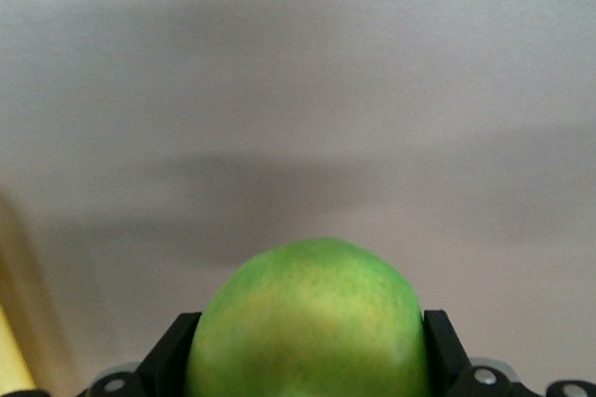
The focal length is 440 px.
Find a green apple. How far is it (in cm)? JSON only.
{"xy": [308, 346], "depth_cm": 11.6}
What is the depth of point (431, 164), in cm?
28.2
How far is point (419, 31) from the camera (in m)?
0.251
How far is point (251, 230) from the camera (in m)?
0.303
